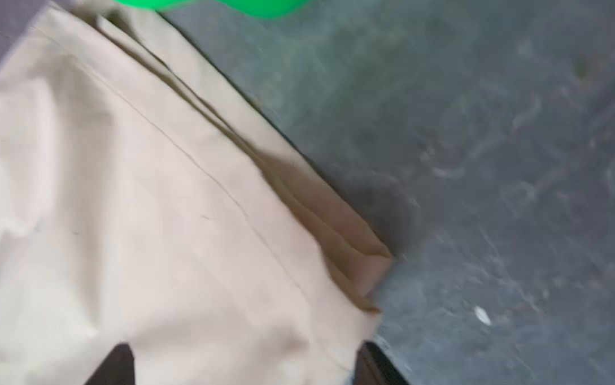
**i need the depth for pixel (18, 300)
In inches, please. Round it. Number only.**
10

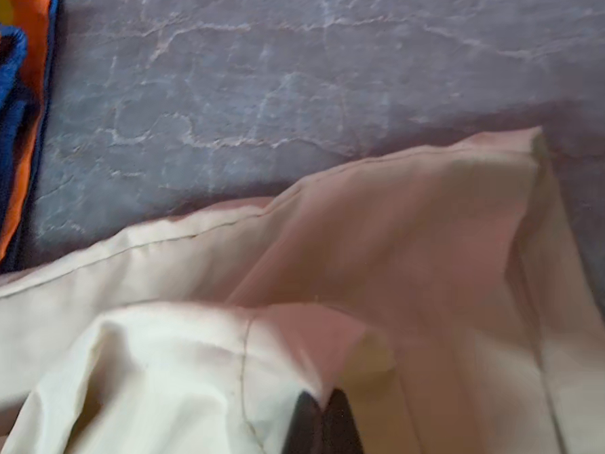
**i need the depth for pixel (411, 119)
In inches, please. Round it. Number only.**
8

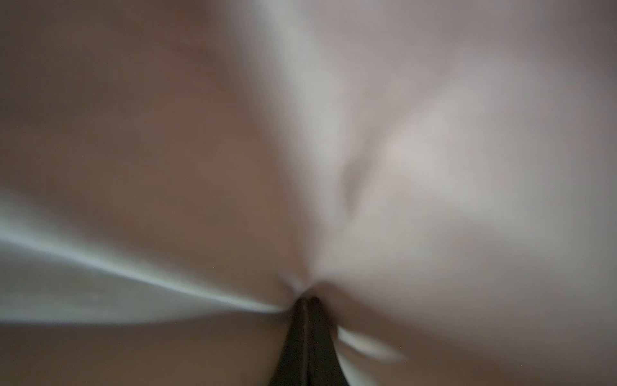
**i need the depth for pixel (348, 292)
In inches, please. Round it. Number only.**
4

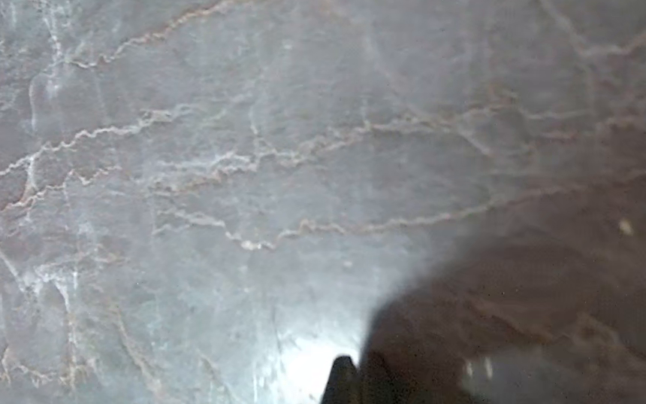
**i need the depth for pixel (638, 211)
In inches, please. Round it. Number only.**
3

